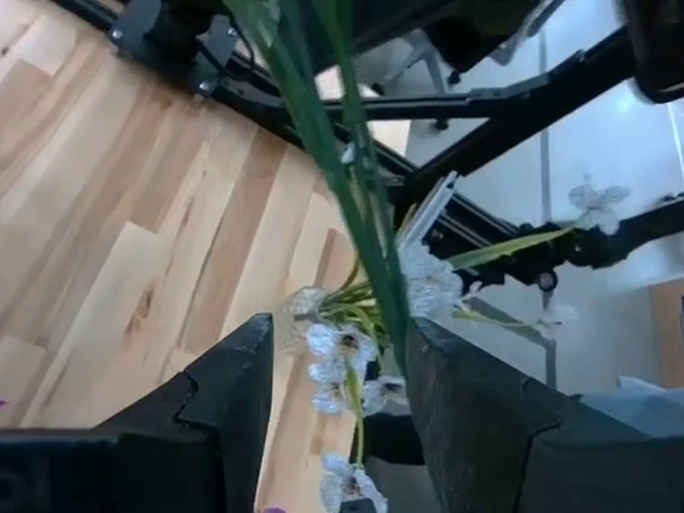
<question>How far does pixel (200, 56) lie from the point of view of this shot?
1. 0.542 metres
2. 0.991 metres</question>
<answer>1. 0.542 metres</answer>
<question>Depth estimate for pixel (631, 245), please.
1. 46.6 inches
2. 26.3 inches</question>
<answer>2. 26.3 inches</answer>
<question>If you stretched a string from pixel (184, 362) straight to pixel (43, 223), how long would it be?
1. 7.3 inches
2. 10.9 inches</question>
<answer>1. 7.3 inches</answer>
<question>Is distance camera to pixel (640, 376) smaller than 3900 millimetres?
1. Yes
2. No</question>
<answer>1. Yes</answer>
